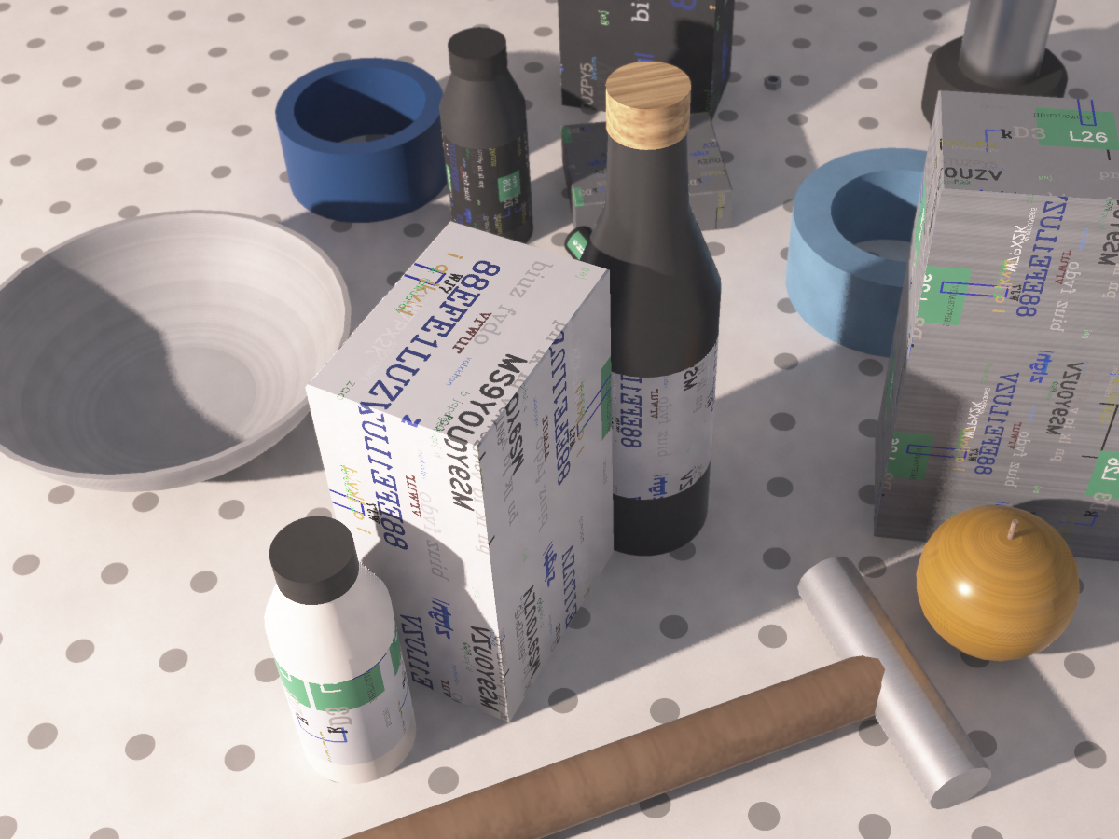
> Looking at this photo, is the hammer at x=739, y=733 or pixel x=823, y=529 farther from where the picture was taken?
pixel x=823, y=529
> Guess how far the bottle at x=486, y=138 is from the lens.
29.3 in
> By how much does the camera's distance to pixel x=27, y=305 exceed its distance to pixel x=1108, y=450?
5.4 in
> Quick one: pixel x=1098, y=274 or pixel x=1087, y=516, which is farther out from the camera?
pixel x=1087, y=516
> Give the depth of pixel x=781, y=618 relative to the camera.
24.7 in
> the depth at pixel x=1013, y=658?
23.1 in
